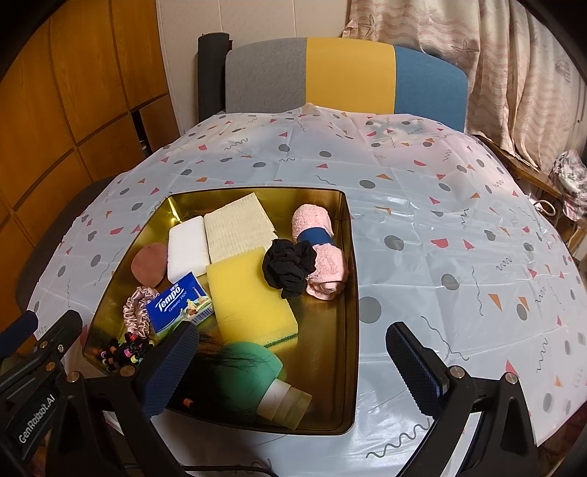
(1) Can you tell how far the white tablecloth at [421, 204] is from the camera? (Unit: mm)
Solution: 360mm
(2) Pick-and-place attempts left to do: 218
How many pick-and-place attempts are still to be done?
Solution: 218 attempts
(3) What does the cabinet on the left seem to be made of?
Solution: Wood, or something wood-like
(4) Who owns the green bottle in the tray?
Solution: The photo can't tell me that.
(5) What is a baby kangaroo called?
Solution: A joey
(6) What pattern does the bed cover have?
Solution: It has grey dots, small coloured triangles and dark squiggly lines on a pale background.
